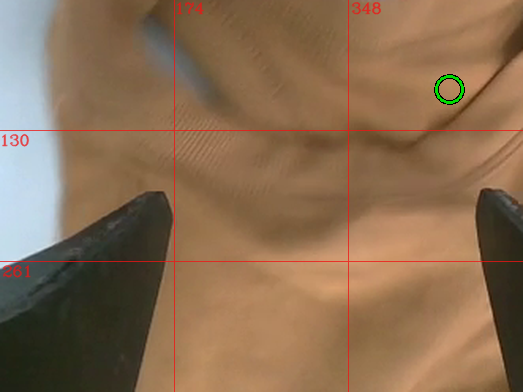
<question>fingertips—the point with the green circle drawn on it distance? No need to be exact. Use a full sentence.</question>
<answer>The gap between the jaw tips and the point with the green circle drawn on it is about 3 in.</answer>
